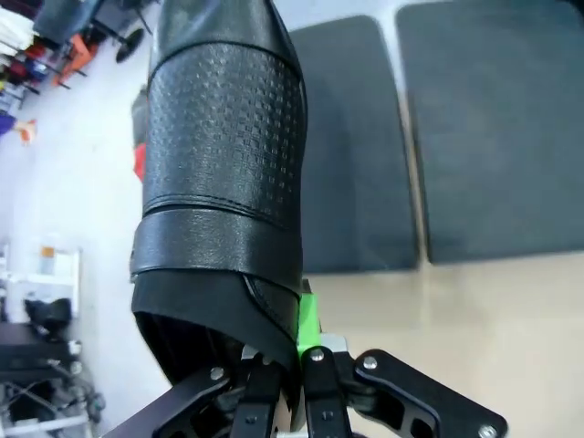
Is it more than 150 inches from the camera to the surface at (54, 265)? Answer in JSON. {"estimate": false}
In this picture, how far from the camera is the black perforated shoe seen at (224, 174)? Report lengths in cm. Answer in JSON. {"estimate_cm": 10.9}
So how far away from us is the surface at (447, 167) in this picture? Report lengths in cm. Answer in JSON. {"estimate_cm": 27.4}
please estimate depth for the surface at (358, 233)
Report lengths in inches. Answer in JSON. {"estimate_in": 12.2}
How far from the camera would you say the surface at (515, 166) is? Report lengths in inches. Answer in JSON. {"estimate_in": 9.8}
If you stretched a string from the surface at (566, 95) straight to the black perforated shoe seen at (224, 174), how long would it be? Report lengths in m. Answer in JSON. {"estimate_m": 0.318}
